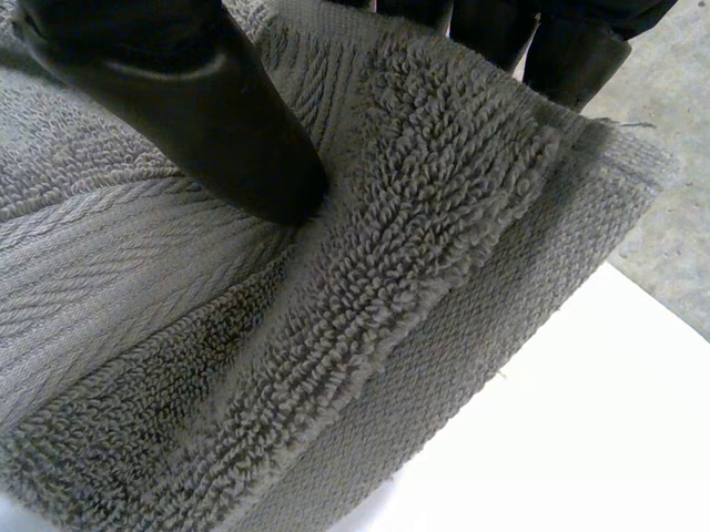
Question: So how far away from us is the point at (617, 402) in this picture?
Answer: Maybe 0.355 m.

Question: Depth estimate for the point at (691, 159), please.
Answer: Somewhere near 0.492 m.

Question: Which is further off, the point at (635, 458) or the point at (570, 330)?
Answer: I'd go with the point at (570, 330).

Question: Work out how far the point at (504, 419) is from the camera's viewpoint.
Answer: Estimated at 0.308 m.

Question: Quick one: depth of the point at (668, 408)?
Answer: The camera is 0.372 m from the point at (668, 408).

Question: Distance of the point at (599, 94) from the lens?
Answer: I'd estimate 0.516 m.

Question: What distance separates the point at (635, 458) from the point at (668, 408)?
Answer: 0.074 m or so.

